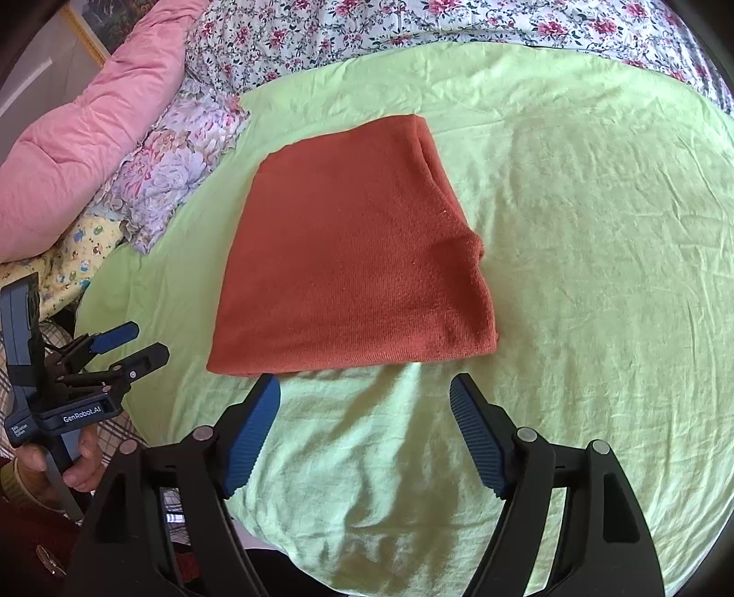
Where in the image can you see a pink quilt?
(87,137)

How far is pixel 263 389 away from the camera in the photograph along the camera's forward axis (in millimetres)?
97

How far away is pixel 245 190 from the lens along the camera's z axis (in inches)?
15.94

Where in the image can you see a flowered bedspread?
(413,27)

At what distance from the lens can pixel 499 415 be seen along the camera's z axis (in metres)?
0.081

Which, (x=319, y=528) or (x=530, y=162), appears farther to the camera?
(x=530, y=162)

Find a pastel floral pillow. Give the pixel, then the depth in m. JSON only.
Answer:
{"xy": [179, 160], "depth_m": 0.482}

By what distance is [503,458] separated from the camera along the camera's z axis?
65 mm

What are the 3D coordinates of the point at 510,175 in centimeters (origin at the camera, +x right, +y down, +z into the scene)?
(15.1, -13.8, 24.6)

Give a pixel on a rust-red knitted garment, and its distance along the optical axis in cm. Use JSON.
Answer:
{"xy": [353, 256], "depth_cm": 21.5}

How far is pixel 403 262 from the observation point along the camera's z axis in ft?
0.661

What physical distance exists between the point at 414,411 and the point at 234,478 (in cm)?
14.3

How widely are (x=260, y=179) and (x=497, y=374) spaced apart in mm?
352

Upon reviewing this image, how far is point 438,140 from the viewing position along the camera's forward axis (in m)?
0.305

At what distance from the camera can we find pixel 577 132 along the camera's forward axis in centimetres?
22.3

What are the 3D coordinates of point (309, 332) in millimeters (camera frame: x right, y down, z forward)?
(-41, 18, 198)

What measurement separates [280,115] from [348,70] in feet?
0.543

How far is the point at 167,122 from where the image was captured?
0.448 meters

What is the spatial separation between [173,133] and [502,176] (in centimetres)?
69.3

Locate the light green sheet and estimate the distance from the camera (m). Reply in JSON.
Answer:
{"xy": [586, 229], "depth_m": 0.179}

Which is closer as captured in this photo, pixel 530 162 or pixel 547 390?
pixel 547 390

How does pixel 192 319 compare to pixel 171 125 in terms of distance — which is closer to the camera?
pixel 192 319
